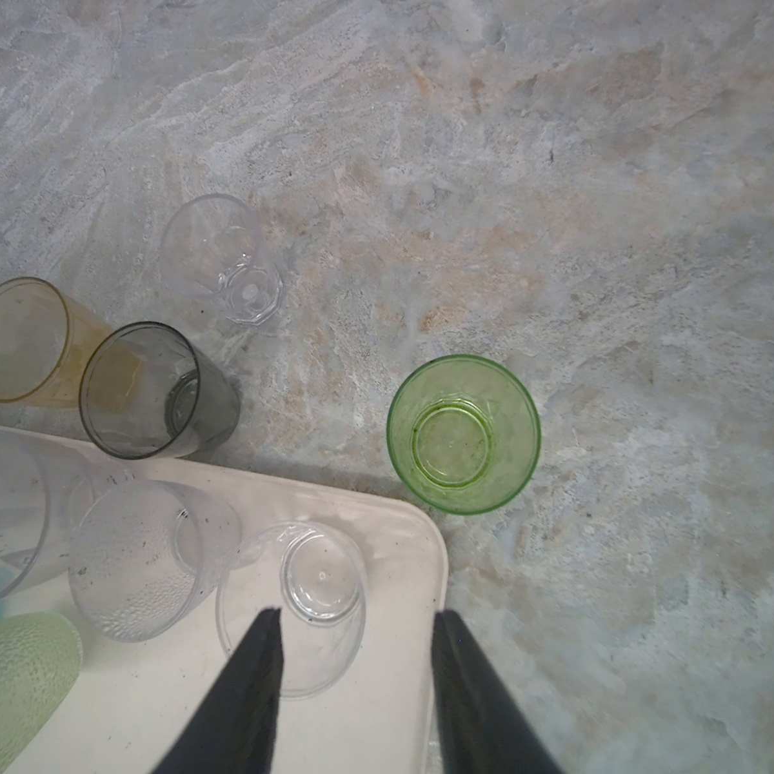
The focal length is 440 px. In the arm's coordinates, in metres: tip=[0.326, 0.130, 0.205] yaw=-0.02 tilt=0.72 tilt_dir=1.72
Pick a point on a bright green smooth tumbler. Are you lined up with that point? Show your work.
Bright green smooth tumbler: at (461, 423)
Spot straight below the gripper: (397, 545)
Error right in the picture ≈ 0.045 m
Error up in the picture ≈ 0.072 m
Picture right, in the arm's axes = (cos(yaw), sin(yaw)) = (cos(-0.02), sin(-0.02)) = (1.000, -0.020)
Picture up, in the arm's axes = (-sin(yaw), cos(yaw)) = (0.020, 1.000)
Move = error right × picture right + error up × picture up = 0.045 × (1.000, -0.020) + 0.072 × (0.020, 1.000) = (0.046, 0.071) m
Goal = tip + move = (0.326, 0.130) + (0.046, 0.071) = (0.372, 0.201) m
Length of the move = √(0.046² + 0.071²) = 0.085 m
Lined up (within 0.02 m)? 0.085 ≥ 0.02, so no
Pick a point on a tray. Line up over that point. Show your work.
Tray: at (126, 711)
Spot straight below the gripper: (397, 545)
Error right in the picture ≈ -0.180 m
Error up in the picture ≈ -0.098 m
Picture right, in the arm's axes = (cos(yaw), sin(yaw)) = (cos(-0.02), sin(-0.02)) = (1.000, -0.020)
Picture up, in the arm's axes = (-sin(yaw), cos(yaw)) = (0.020, 1.000)
Move = error right × picture right + error up × picture up = -0.180 × (1.000, -0.020) + (-0.098) × (0.020, 1.000) = (-0.182, -0.094) m
Goal = tip + move = (0.326, 0.130) + (-0.182, -0.094) = (0.144, 0.036) m
Length of the move = √((-0.182)² + (-0.094)²) = 0.205 m
Lined up to begin with (within 0.02 m)? 0.205 ≥ 0.02, so no
